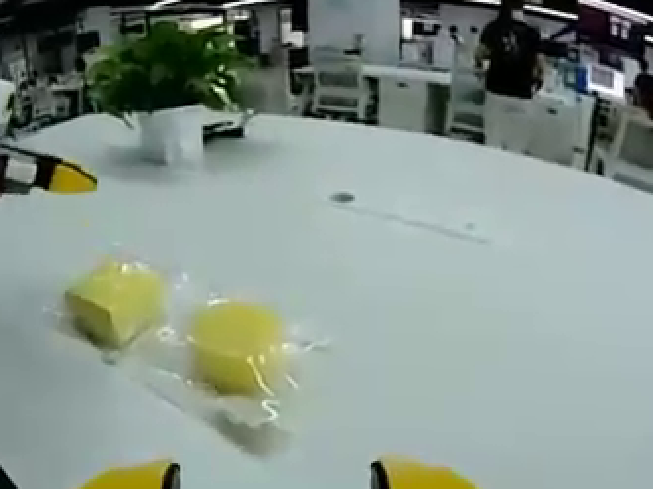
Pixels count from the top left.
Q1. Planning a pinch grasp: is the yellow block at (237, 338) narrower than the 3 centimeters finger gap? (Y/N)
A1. N

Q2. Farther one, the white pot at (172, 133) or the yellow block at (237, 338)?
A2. the white pot

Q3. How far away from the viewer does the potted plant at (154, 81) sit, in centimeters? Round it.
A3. 73 centimeters

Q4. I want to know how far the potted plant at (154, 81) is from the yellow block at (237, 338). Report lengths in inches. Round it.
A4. 25 inches

